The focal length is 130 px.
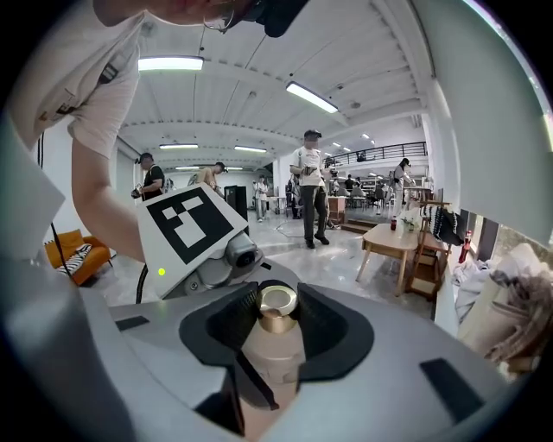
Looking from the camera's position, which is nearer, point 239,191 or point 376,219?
point 239,191

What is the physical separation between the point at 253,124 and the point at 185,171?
4.198 meters

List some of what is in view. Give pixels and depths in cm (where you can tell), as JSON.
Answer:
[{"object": "gold cap", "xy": [277, 305]}, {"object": "wooden table", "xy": [399, 242], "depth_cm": 87.5}]

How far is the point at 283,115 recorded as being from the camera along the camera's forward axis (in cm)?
280.8

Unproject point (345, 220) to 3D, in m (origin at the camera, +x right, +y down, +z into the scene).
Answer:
(1.822, 0.058, 3.364)

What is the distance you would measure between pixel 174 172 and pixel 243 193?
5.206m

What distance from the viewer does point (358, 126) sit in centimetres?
265.2

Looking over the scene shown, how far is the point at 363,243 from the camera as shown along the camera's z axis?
1097 mm

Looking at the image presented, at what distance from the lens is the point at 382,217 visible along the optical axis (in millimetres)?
2750

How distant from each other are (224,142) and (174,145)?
1.724 metres

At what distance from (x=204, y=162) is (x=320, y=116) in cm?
516.3

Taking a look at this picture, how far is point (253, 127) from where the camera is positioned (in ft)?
10.938

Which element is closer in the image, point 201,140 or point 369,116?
point 369,116

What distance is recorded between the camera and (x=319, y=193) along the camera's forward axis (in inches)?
78.81

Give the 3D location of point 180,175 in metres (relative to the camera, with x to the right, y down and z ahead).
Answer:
(-4.616, -2.004, 5.090)

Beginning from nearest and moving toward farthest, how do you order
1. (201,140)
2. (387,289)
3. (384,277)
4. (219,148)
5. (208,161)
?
(387,289), (384,277), (201,140), (219,148), (208,161)

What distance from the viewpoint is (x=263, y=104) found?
2.312 metres

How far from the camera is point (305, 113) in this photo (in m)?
2.708
